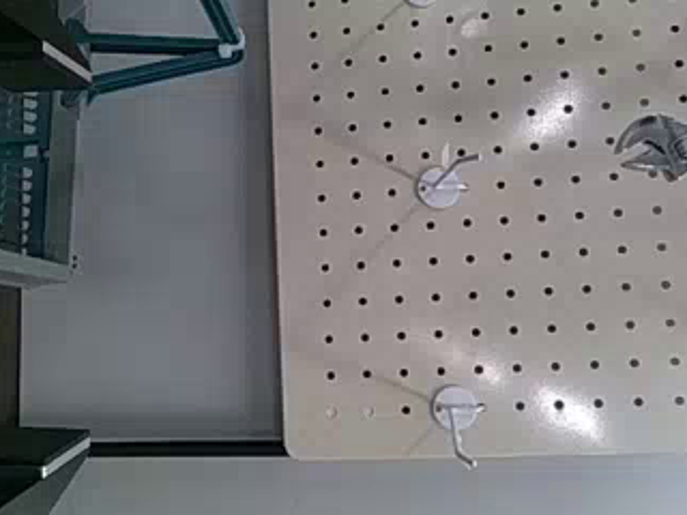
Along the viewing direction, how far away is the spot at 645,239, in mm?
369 mm
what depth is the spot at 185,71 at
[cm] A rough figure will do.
30 cm
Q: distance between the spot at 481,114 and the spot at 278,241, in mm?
196 mm
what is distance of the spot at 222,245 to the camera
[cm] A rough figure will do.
42 cm
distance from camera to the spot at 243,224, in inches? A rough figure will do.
16 in
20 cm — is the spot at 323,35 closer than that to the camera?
No
